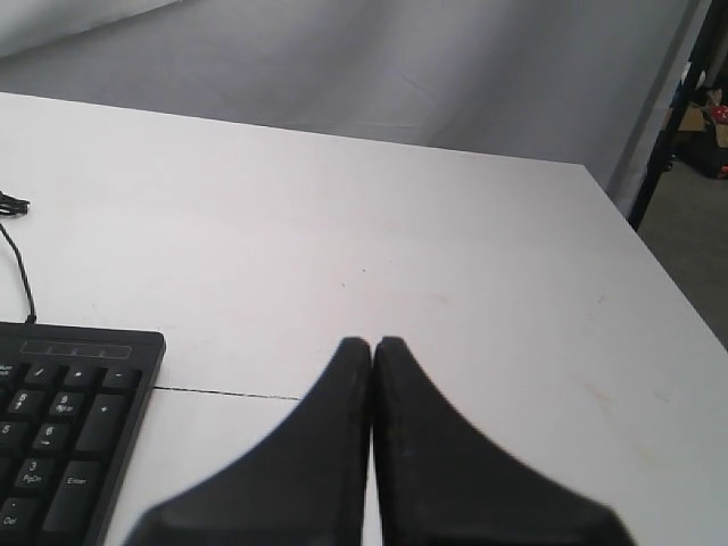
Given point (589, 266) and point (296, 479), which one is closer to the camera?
point (296, 479)

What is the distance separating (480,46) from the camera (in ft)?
2.734

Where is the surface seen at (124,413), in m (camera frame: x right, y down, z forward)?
(-0.120, 0.082, 0.284)

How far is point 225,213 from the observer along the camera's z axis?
0.495 metres

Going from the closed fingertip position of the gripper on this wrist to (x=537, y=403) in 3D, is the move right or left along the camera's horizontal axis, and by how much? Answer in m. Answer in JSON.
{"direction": "right", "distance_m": 0.110}

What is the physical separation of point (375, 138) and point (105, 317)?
0.639 metres

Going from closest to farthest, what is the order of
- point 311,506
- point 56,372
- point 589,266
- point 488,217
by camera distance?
point 311,506 → point 56,372 → point 589,266 → point 488,217

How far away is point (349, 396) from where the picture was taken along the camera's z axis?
0.089 meters

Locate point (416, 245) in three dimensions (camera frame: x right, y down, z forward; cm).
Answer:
(4.8, -0.4, 49.6)

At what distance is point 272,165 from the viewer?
587 millimetres

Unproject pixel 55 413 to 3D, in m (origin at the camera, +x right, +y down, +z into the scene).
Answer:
(-0.150, 0.080, 0.275)

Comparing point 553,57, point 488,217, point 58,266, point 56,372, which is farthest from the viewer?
point 553,57

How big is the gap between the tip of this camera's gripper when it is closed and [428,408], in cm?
3.8

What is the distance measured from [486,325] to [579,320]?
0.080m

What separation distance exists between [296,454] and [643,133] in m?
0.913

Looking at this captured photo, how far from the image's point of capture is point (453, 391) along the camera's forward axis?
358 millimetres

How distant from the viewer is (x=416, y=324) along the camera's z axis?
0.407 m

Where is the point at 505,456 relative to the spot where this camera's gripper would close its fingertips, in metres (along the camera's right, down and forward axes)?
(0.016, -0.007, -0.049)

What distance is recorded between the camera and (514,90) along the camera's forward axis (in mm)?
859

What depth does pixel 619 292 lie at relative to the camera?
47.8 centimetres

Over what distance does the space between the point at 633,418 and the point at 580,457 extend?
57mm

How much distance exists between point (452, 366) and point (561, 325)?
4.22 inches

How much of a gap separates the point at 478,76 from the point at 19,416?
75.8 cm

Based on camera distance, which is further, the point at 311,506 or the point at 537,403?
the point at 537,403

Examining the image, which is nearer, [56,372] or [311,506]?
[311,506]

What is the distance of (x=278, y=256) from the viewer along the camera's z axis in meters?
0.453

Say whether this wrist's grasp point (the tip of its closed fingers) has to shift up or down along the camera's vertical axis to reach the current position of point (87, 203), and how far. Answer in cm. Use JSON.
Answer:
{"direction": "up", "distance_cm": 7.3}
